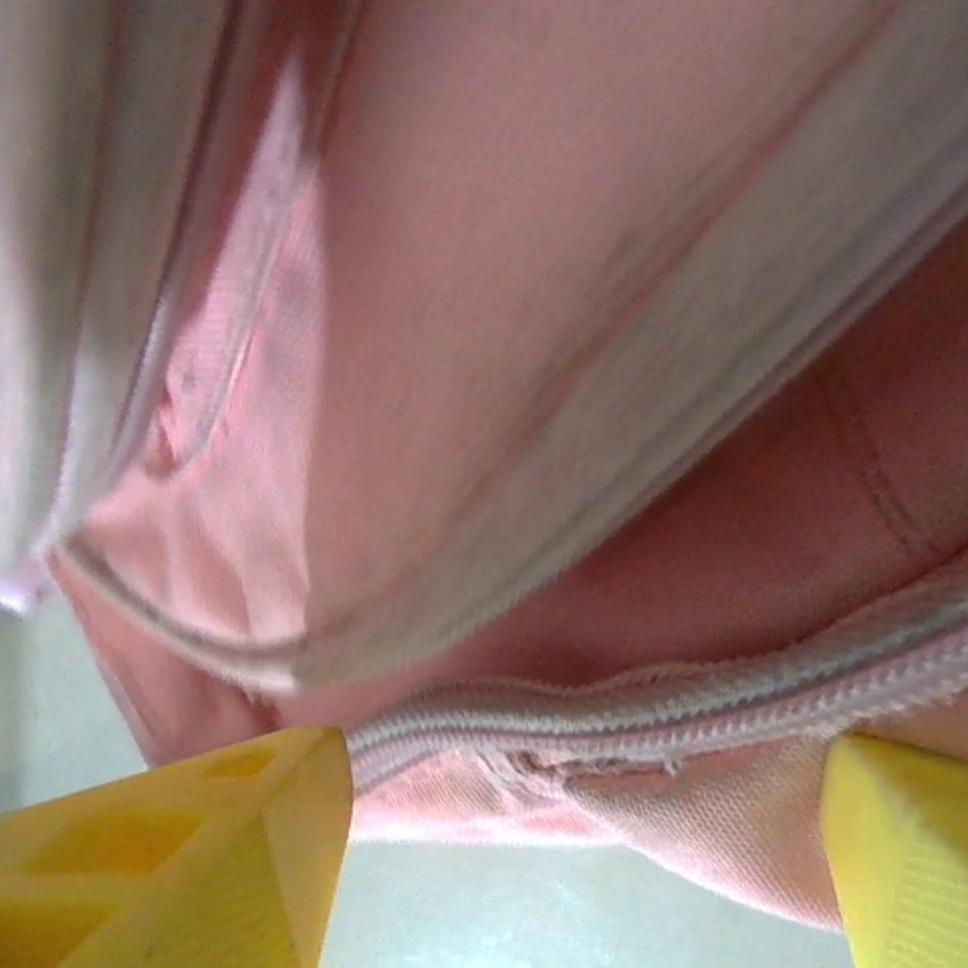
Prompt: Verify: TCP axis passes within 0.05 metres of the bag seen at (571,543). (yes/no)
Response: Yes

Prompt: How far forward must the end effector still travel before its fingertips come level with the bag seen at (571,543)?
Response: About 0.019 metres.

